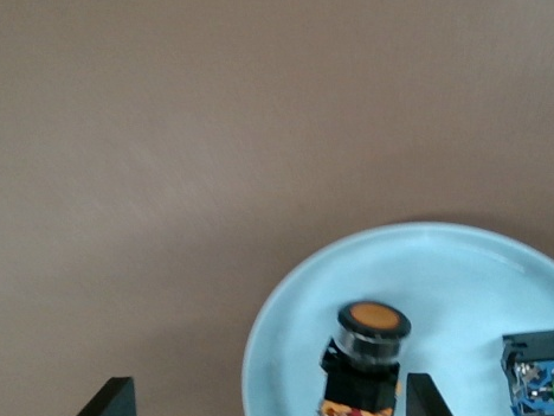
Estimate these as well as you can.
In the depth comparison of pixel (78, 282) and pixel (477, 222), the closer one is pixel (477, 222).
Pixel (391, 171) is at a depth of 8.5 inches.
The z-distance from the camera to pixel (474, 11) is 7.6 inches.
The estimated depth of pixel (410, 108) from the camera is 8.2 inches.
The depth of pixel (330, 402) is 8.4 inches.
